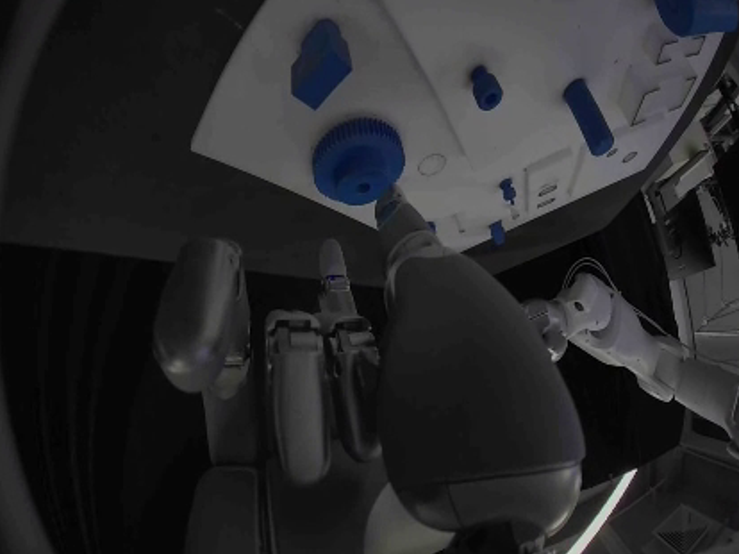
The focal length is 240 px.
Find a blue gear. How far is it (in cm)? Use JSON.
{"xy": [359, 159], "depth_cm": 13.1}
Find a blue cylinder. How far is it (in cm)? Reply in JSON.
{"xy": [582, 106], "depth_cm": 9.6}
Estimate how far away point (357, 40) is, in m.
0.08
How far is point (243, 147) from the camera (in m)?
0.11
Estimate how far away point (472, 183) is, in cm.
21.6
